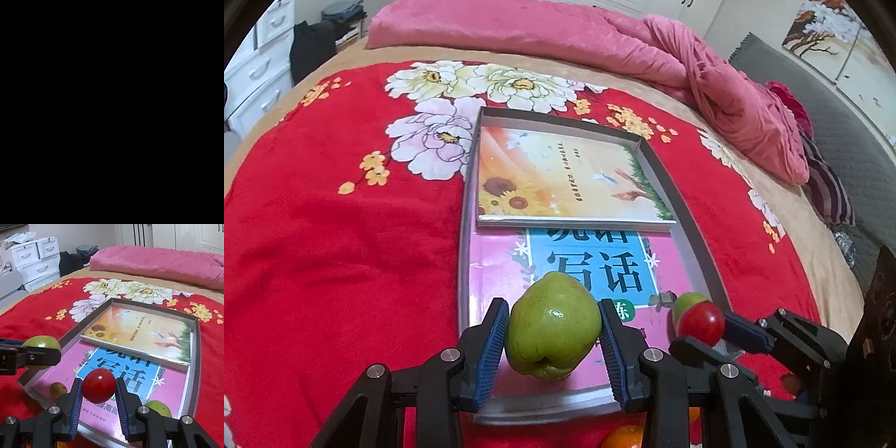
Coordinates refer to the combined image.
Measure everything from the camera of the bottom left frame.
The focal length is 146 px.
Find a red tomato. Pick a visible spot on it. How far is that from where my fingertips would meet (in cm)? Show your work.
Where the fingertips would meet: at (101, 384), depth ≈ 12.9 cm
Red tomato: at (98, 386), depth ≈ 10.3 cm
Forward = object depth - fingertip depth = 10.3 - 12.9 = -2.6 cm
Right of the fingertips ≈ -0.2 cm
Down from the fingertips ≈ -0.6 cm
Distance = √(forward² + right² + down²) = √((-2.6)² + (-0.2)² + (-0.6)²) = 2.7 cm
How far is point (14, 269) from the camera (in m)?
1.066
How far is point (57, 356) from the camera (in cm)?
15.5
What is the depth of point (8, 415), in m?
0.174
